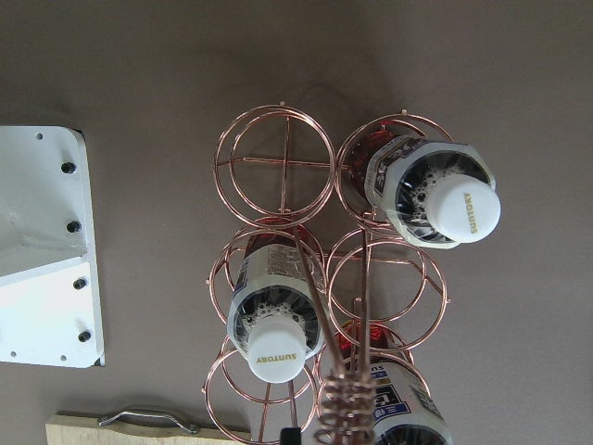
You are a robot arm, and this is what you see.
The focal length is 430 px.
what is distance between the point at x=106, y=279 and the point at x=546, y=148
Use centimeters. Digits only. 45.8
the camera and the point at x=18, y=233 more than 20 cm apart? True or false? True
How far is the point at x=546, y=148 from me, looking through this camera? Use centimeters. Digits only. 39.4
Depth estimate for the point at x=159, y=79, please. Use centimeters. Digits only. 41.2
Depth to the point at x=512, y=15, please. Use centimeters. Digits only. 37.2
